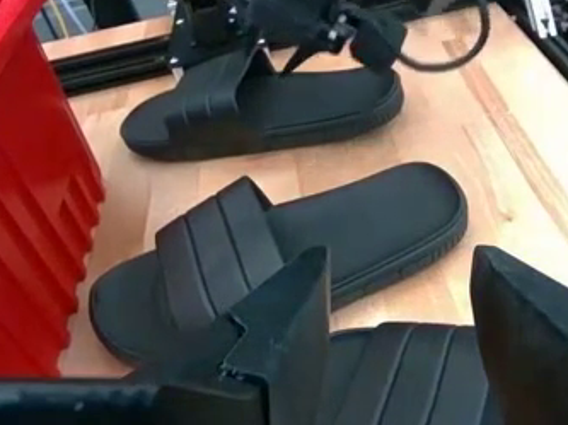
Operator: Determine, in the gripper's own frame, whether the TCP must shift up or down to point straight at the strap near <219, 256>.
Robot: Down
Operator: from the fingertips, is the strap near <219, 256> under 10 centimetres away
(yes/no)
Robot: No
